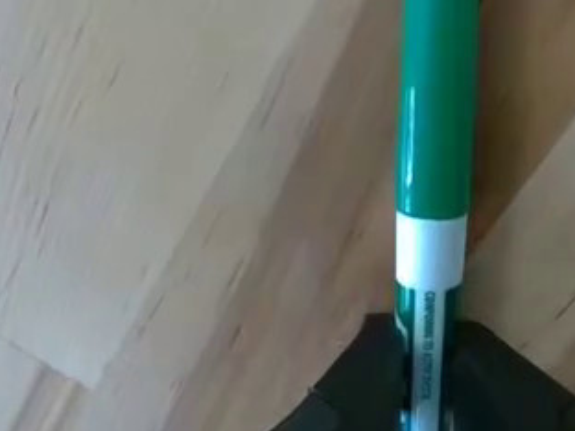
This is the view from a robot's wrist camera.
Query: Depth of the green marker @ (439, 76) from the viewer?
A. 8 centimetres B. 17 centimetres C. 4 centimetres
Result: A
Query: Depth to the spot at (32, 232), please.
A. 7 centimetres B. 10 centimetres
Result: B
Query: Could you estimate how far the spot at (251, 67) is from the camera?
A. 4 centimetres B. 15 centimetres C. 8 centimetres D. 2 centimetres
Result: C
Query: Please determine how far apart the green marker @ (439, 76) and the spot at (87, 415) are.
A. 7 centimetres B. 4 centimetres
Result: A
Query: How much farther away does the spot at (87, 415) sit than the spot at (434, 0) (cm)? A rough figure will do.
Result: 3 centimetres
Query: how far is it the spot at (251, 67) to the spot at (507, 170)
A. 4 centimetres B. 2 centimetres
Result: A
